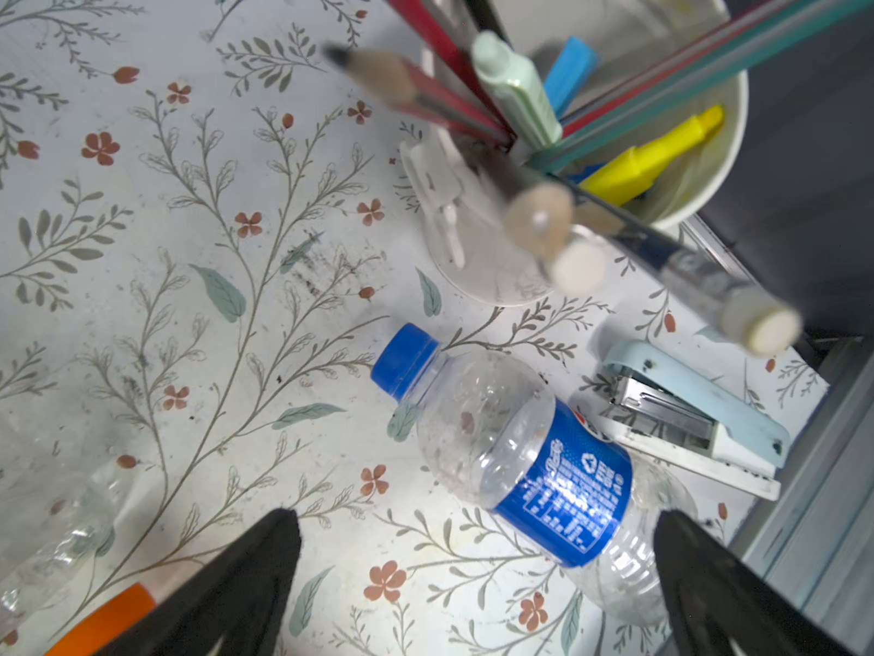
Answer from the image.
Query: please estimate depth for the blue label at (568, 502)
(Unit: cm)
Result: 14.0 centimeters
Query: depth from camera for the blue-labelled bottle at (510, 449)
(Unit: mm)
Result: 144 millimeters
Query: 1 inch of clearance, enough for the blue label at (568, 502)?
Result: no
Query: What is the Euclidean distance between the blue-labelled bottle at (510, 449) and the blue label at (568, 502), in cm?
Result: 2.9 centimeters
